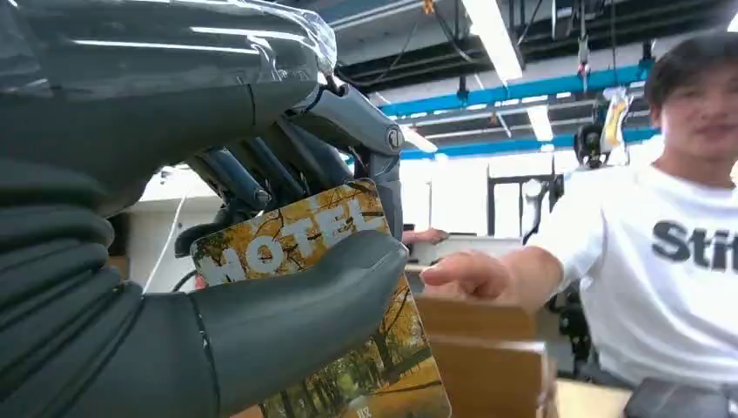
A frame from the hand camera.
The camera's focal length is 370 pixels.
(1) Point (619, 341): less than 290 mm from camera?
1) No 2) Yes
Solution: 1) No
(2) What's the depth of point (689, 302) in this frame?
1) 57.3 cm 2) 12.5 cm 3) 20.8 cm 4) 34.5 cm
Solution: 1) 57.3 cm
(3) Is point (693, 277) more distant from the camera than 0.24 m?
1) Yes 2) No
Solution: 1) Yes
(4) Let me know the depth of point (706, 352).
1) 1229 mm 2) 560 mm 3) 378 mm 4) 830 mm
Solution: 2) 560 mm
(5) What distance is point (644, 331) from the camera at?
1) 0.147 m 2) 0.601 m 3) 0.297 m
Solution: 2) 0.601 m
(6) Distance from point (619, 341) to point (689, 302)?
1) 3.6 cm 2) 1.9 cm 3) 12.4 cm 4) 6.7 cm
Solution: 3) 12.4 cm
